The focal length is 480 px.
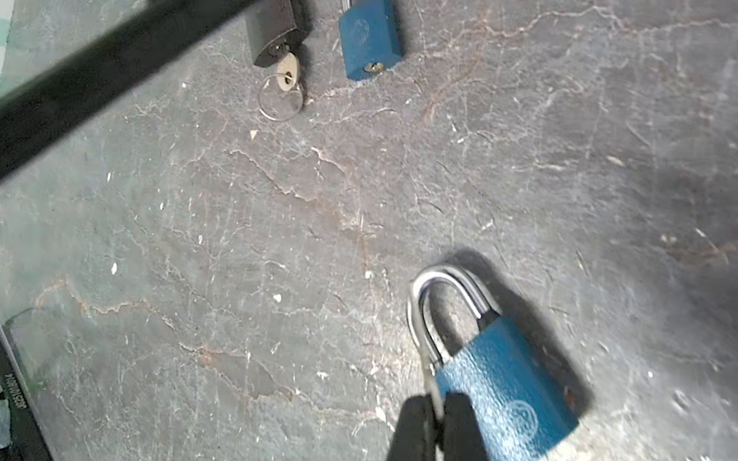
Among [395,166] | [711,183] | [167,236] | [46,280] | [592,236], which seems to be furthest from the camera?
[46,280]

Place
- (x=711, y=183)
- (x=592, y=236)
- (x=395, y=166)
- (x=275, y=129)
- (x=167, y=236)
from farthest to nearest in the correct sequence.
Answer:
1. (x=167, y=236)
2. (x=275, y=129)
3. (x=395, y=166)
4. (x=592, y=236)
5. (x=711, y=183)

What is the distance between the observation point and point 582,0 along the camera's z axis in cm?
13.2

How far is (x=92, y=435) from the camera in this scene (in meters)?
0.376

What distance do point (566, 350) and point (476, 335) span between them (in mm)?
27

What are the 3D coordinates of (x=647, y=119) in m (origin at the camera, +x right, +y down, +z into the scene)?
(0.078, -0.029, 0.122)

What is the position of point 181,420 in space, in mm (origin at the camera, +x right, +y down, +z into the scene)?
(-98, 93, 296)

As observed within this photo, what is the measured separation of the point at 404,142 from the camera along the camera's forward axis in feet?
0.598

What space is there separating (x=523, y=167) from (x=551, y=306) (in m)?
0.041

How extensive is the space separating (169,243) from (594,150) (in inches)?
9.88

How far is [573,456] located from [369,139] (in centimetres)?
12.4

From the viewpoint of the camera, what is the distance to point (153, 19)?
96 millimetres

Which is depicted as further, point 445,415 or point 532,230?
point 532,230

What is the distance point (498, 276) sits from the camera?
0.519 ft

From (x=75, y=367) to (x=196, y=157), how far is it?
203 mm

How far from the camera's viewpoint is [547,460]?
5.88 inches

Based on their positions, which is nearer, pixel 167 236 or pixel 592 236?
pixel 592 236

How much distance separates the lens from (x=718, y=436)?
0.386ft

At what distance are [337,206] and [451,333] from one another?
0.071 meters

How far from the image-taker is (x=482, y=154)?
0.159 m

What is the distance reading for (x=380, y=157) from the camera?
191 mm

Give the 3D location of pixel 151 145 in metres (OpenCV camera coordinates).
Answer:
(-0.133, -0.053, 0.320)

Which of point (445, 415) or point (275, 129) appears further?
point (275, 129)
